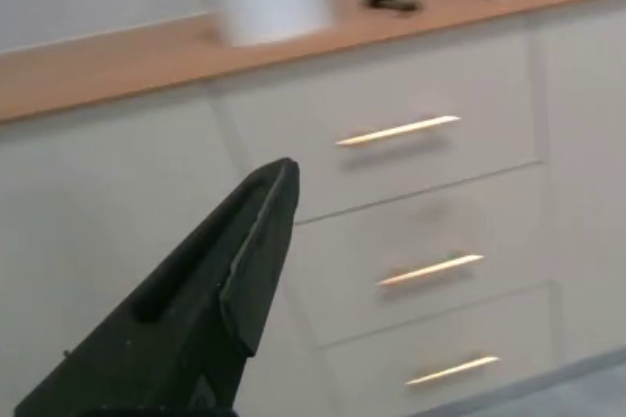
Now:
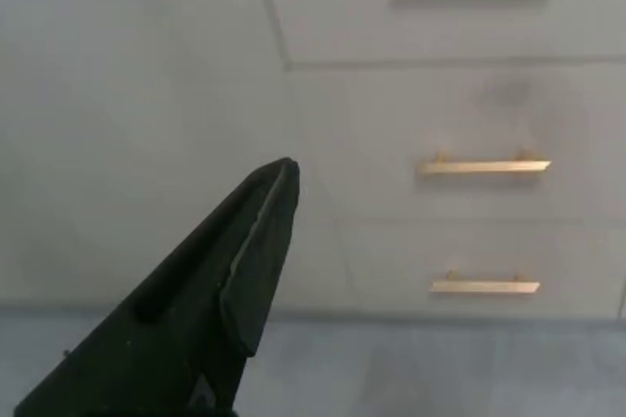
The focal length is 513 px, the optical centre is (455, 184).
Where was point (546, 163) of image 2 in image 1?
[475, 257]
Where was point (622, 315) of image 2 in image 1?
[562, 364]
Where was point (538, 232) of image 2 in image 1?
[481, 312]
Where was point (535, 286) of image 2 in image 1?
[492, 358]
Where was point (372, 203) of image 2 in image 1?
[348, 326]
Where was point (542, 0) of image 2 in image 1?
[445, 148]
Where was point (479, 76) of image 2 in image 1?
[414, 205]
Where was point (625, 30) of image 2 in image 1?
[501, 154]
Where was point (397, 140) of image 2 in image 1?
[362, 268]
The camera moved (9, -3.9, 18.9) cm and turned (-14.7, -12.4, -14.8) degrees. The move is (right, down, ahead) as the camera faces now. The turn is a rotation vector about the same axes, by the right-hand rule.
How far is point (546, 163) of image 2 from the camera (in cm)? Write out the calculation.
Match in image 1: (475, 257)
Lens distortion: small
Without the rotation = (475, 257) rotated by (14.7, 12.4, 14.8) degrees = (585, 143)
Parallax in x = 585 - 546 = 39 px
Pixels from centre = 585 - 455 = 130 px
Depth = (focal length * move right - pixels from centre * move ahead) / parallax = (513 * 9 - 130 * 18.9) / 39 = (4617 - 2457) / 39 = 2160 / 39 = 55.4 cm
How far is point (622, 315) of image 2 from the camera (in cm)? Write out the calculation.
Match in image 1: (562, 364)
Lens distortion: small
Without the rotation = (562, 364) rotated by (14.7, 12.4, 14.8) degrees = (639, 268)
Parallax in y = 268 - 315 = -47 px
Pixels from centre = 268 - 184 = 84 px
Depth = (focal length * move down - pixels from centre * move ahead) / parallax = (513 * (-3.9) - 84 * 18.9) / (-47) = (-2000.7 - 1587.6) / (-47) = -3588.3 / (-47) = 76.3 cm
